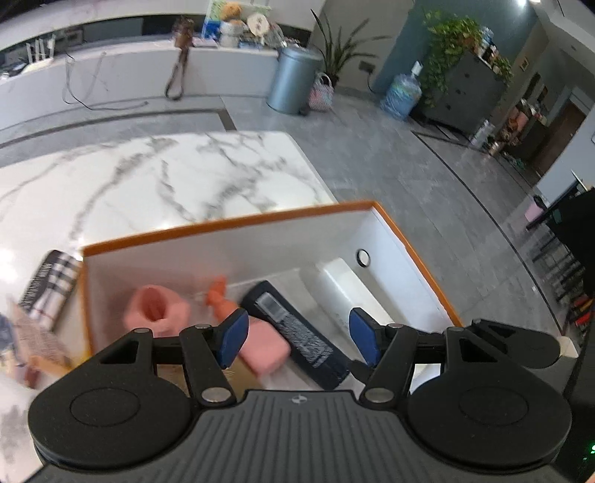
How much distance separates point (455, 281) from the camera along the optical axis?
3.574ft

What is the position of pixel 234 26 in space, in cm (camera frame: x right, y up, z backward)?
(-37.4, 129.4, -120.5)

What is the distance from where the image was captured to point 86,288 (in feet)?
0.499

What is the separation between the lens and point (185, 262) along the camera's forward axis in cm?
22.9

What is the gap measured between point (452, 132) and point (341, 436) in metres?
3.520

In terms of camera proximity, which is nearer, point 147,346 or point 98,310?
point 147,346

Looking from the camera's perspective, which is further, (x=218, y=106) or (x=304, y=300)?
(x=218, y=106)

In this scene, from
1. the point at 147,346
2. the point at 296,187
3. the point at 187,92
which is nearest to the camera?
the point at 147,346

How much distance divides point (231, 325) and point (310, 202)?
0.359m

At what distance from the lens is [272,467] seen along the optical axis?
0.128ft

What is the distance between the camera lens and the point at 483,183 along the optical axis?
2057 millimetres

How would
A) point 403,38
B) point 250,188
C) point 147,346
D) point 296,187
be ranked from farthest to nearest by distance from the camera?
point 403,38 > point 296,187 > point 250,188 > point 147,346

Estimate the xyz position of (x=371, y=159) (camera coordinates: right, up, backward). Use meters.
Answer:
(0.414, 0.504, -1.494)

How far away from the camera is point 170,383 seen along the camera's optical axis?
0.197ft

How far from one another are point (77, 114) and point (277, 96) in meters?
1.186

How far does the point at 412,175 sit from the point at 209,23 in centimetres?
158.0

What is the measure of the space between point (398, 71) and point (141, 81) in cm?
209.4

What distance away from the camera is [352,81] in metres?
2.034

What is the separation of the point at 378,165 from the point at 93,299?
5.030 ft

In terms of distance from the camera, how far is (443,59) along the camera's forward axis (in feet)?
5.911

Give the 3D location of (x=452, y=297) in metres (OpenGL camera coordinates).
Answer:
(0.639, -0.204, -1.019)

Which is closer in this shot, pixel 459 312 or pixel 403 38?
pixel 459 312

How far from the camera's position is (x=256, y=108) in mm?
1489
